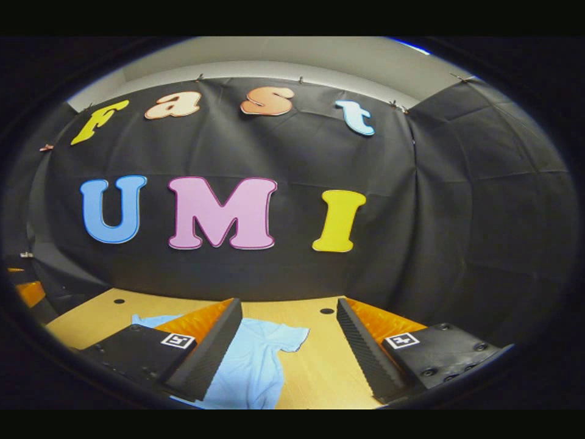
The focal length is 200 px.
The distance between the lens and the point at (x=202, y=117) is 24.4in.
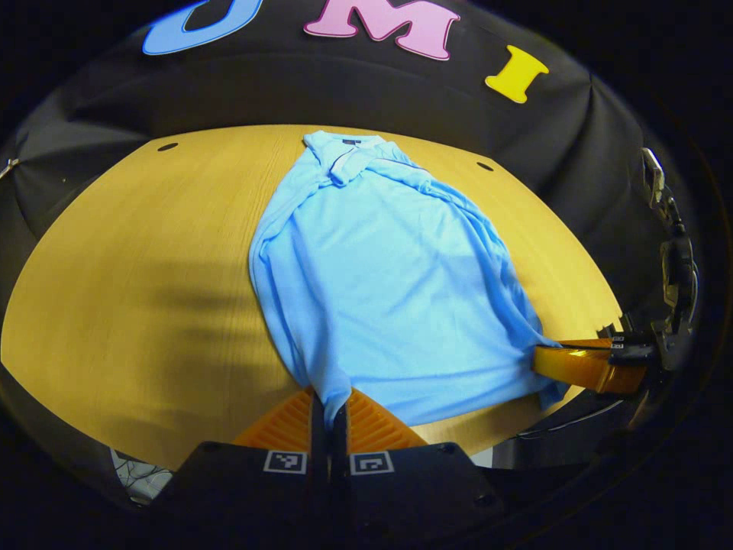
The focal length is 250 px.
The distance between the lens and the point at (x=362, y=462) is 2.4in.
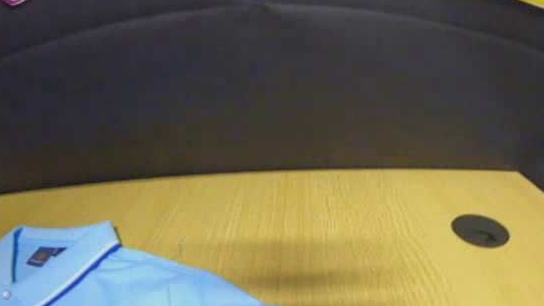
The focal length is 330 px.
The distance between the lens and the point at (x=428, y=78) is 11.9in.
